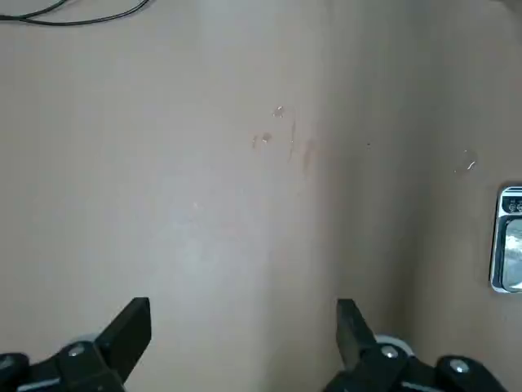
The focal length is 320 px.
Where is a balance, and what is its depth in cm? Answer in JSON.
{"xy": [510, 242], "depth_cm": 58.3}
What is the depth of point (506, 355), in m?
0.633
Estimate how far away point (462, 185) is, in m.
0.597
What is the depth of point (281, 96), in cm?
58.6
